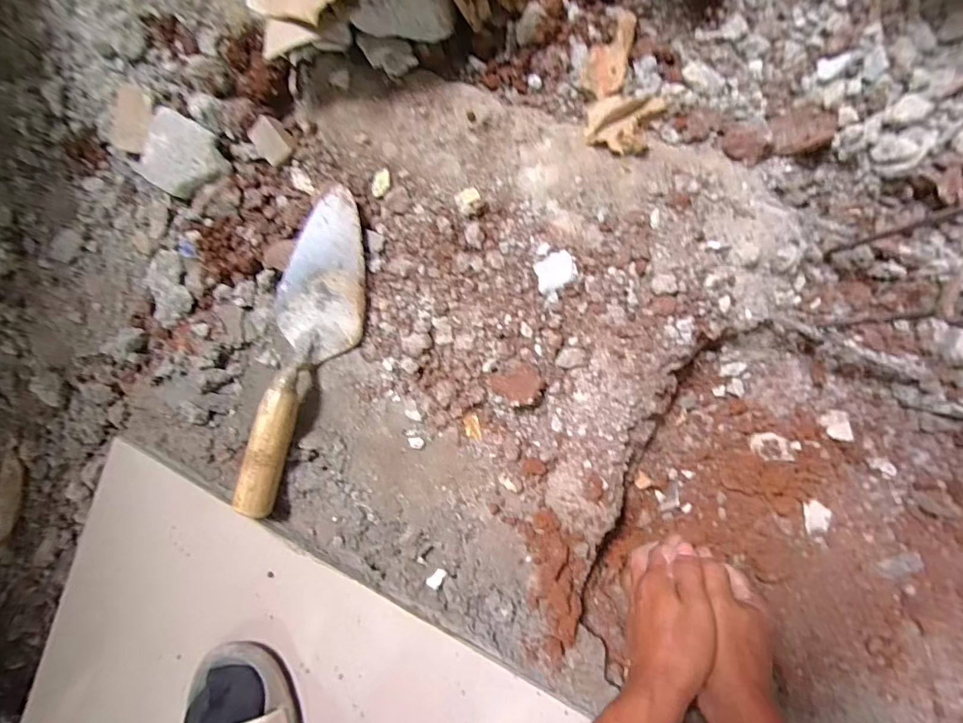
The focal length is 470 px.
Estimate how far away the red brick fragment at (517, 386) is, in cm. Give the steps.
Edge pixels: (488, 384), (545, 384)
Physical size ≈ 4.9 cm
Size in pixels = 545 - 488 = 57 px
Distance = focal length * physical size / size in pixels = 470 * 4.9 / 57 = 40.4 cm
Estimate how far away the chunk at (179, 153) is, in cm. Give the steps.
Edge pixels: (148, 125), (229, 171)
Physical size ≈ 9.5 cm
Size in pixels = sqrt((229 - 148)^2 + (171 - 125)^2) = 93 px
Distance = focal length * physical size / size in pixels = 470 * 9.5 / 93 = 48.0 cm
